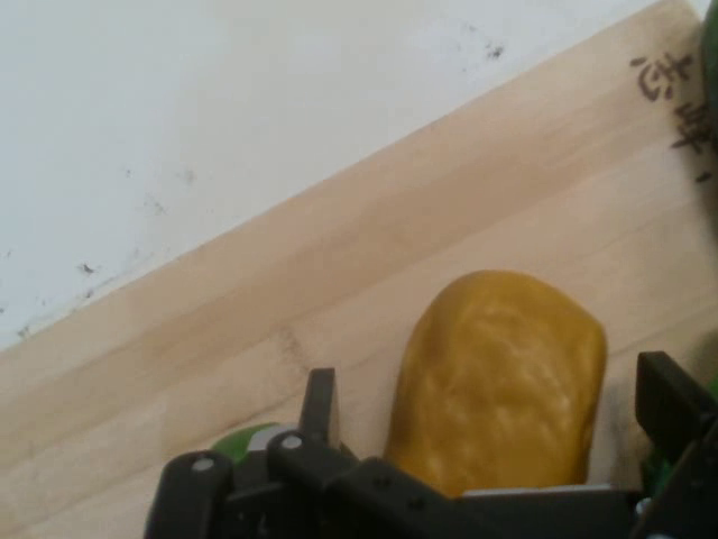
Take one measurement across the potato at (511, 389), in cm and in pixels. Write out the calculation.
Actual size ~ 5.7 cm
Edges: (400, 370), (598, 404)
Size in the image = sqrt((598 - 400)**2 + (404 - 370)**2) = 201 px
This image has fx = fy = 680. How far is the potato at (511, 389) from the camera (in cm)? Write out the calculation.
Distance = focal length * actual size / size in the image = 680 * 5.7 / 201 = 19.3 cm
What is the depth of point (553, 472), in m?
0.18
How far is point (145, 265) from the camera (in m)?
0.28
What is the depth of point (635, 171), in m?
0.23
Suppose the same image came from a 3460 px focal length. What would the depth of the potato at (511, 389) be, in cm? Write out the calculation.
Distance = focal length * actual size / size in the image = 3460 * 5.7 / 201 = 98.1 cm
